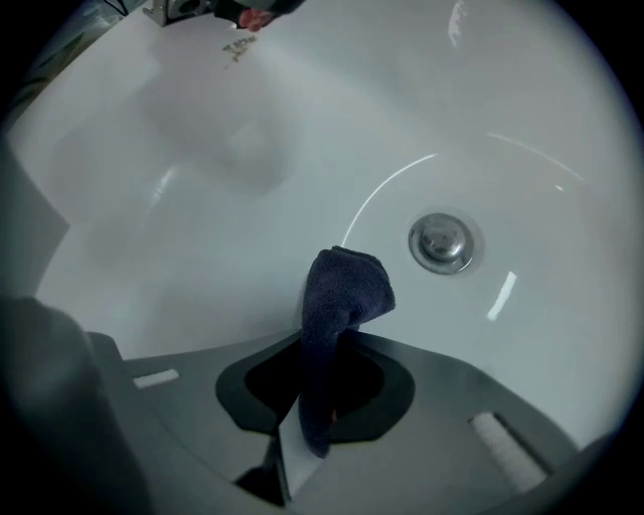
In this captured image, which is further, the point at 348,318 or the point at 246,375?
the point at 348,318

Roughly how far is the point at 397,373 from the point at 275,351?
0.059 meters

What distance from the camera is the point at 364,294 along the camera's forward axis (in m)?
0.088

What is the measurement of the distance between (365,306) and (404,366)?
0.041 meters

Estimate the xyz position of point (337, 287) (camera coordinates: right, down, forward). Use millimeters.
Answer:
(10, 19, 86)

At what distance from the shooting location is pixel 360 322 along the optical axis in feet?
0.300

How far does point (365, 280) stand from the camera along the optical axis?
0.090m

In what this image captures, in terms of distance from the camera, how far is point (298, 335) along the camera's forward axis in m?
0.088

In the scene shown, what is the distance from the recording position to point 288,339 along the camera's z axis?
0.275 feet

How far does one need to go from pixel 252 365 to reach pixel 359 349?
0.175 ft

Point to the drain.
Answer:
(440, 242)

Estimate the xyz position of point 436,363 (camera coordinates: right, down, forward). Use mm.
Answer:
(48, 45, 46)

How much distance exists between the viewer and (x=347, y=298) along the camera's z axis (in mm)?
84

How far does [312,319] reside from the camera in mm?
84

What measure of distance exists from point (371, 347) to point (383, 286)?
1.55 inches

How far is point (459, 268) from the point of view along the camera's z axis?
114 millimetres

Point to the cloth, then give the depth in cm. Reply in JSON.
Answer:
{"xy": [347, 288], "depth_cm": 8.6}
